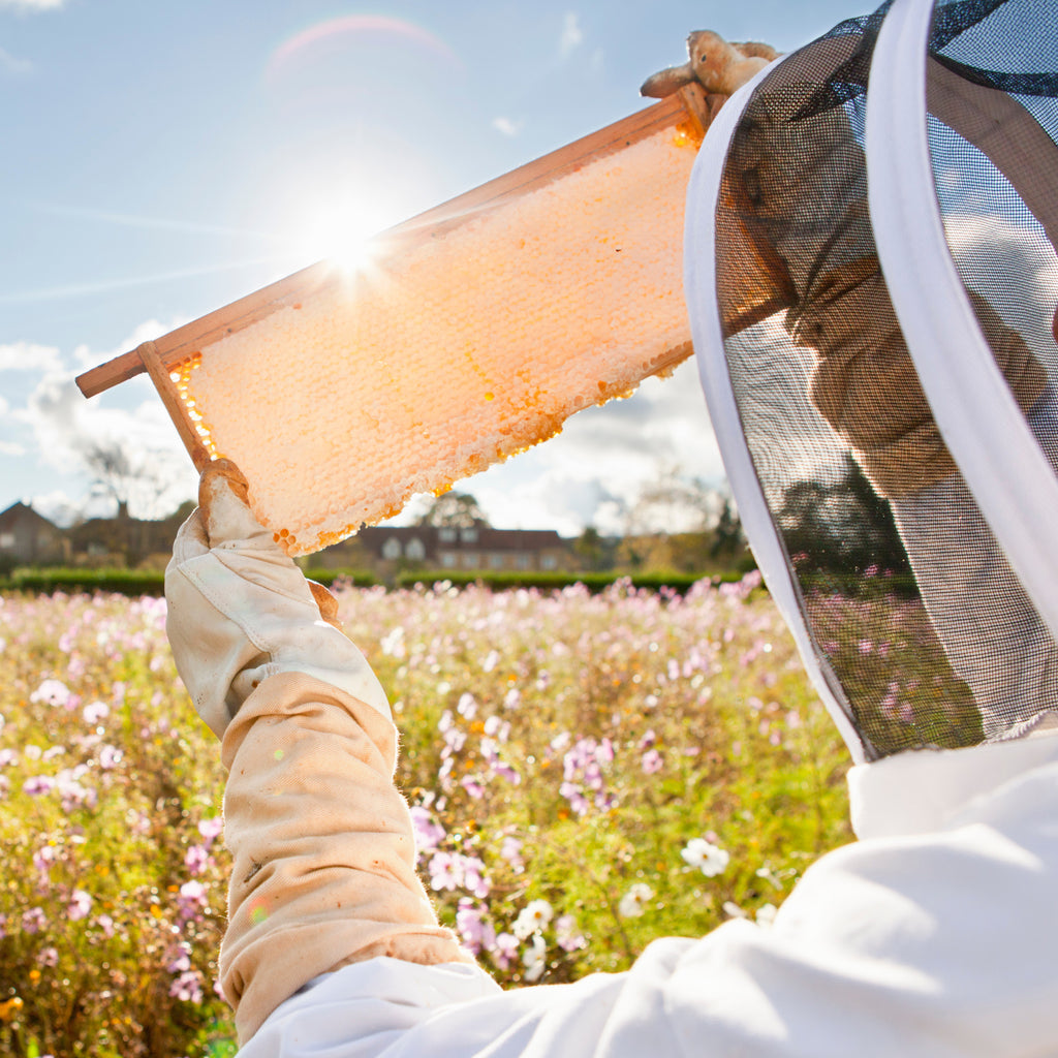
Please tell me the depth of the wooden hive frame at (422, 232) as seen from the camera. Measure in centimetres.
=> roughly 54.1 cm
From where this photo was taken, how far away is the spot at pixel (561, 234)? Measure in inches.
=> roughly 22.3 in
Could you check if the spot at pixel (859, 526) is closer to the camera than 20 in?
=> yes
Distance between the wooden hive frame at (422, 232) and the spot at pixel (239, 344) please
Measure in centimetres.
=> roughly 12.1 cm
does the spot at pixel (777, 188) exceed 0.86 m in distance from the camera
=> no
